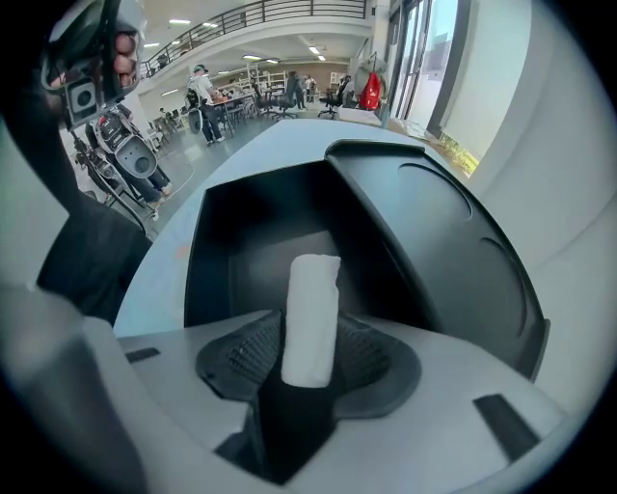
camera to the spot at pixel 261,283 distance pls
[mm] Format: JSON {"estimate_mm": 134}
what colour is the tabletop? The tabletop is light blue.
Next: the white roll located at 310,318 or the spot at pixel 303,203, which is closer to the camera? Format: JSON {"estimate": "white roll located at 310,318"}
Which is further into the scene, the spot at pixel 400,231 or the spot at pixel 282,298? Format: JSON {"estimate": "spot at pixel 282,298"}
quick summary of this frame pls A wrist or hand-held gripper camera looks over a table with an open dark container and its lid, with a white item in the gripper's jaws and people and chairs in a large room behind.
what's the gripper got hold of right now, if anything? It's holding a white, roll-shaped object between its fingers.
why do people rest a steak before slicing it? Resting lets the juices settle back into the meat so less runs out when you cut it.
